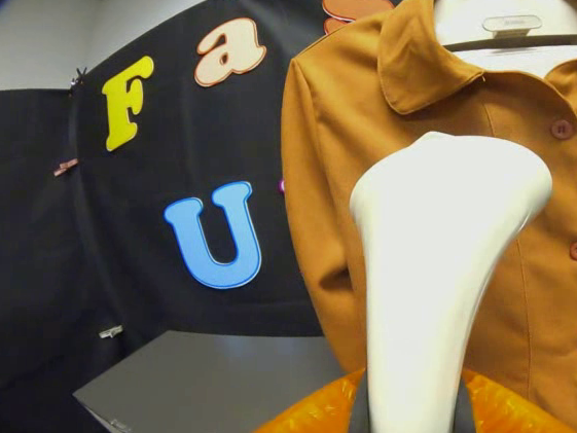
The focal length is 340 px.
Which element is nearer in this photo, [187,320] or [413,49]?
[413,49]

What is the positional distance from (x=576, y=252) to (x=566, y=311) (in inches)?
2.19

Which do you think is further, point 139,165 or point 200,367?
point 139,165

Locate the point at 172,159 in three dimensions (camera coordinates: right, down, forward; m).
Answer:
(-0.378, -0.197, 1.008)

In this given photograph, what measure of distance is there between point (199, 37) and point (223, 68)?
0.659 ft

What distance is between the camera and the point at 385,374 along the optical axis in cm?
10.5

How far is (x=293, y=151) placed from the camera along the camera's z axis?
28.7 cm

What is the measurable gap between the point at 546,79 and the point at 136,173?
1156 mm

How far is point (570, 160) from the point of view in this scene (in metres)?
0.171

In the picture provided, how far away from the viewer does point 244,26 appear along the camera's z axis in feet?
2.849

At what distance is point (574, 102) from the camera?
161 mm

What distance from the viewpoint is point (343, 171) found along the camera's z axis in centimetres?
26.3

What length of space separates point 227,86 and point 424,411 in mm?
985

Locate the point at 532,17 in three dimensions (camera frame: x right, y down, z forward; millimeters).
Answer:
(169, -190, 169)

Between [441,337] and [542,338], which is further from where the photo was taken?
[542,338]

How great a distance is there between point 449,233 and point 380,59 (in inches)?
7.77

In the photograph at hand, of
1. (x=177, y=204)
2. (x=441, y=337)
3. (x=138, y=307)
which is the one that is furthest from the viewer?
(x=138, y=307)

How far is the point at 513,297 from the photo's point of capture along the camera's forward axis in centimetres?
20.4

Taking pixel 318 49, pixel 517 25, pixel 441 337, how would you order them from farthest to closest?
1. pixel 318 49
2. pixel 517 25
3. pixel 441 337

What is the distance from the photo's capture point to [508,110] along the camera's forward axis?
0.189 m

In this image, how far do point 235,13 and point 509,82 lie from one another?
0.995m

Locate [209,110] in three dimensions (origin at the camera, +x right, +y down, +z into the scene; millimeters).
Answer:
(-255, -346, 938)

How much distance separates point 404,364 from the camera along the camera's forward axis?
10.2 cm
